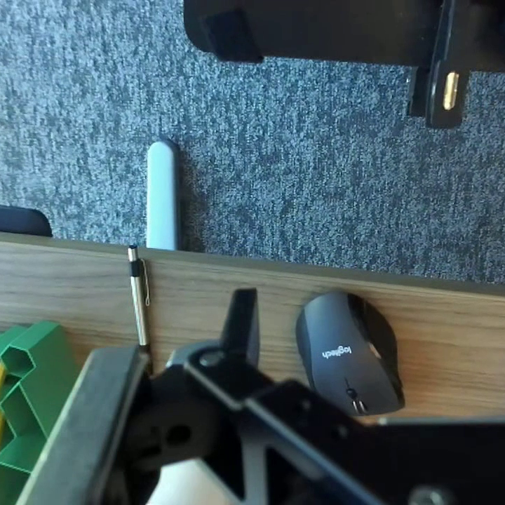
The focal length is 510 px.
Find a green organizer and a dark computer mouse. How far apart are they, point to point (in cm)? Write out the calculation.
Green organizer: at (31, 349), depth: about 38.0 cm
Dark computer mouse: at (344, 330), depth: about 34.3 cm
Difference across the image: about 22.9 cm
Depth difference = 38.0 - 34.3 = 3.7 cm
Straight-line distance = sqrt(difference across the image^2 + depth difference^2) = sqrt(22.9^2 + 3.7^2) = 23.2 cm
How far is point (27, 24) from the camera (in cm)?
104.8
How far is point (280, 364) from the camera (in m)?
0.395
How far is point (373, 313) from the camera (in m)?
0.357
